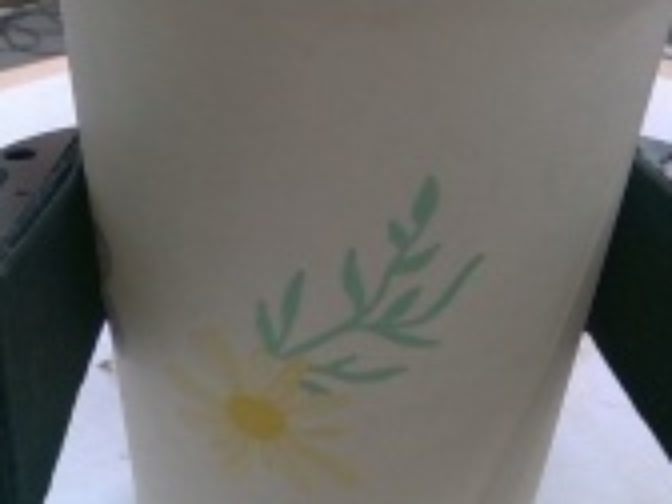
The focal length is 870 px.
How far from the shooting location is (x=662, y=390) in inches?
3.54

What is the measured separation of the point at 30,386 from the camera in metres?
0.079

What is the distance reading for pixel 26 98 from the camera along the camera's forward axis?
19.35 inches

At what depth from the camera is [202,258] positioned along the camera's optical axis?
7.9 centimetres

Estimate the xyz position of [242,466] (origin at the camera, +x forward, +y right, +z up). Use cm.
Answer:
(9.0, -1.0, -2.2)

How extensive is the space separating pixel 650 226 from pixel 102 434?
214mm

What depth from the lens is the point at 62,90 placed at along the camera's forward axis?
505 millimetres

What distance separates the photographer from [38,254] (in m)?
0.080

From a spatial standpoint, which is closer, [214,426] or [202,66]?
[202,66]

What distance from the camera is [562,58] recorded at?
0.225 feet

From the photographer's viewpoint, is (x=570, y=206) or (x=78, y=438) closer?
(x=570, y=206)

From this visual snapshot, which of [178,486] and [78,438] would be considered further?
[78,438]

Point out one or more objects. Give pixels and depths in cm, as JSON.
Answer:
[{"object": "upright cup", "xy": [374, 226], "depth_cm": 7.3}]

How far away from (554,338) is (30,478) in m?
0.053

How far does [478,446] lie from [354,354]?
0.019 m

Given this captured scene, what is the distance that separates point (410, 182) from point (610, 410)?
258 mm

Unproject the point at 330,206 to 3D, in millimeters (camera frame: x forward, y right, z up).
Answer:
(72, -1, 4)

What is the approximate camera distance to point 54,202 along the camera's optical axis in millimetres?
85
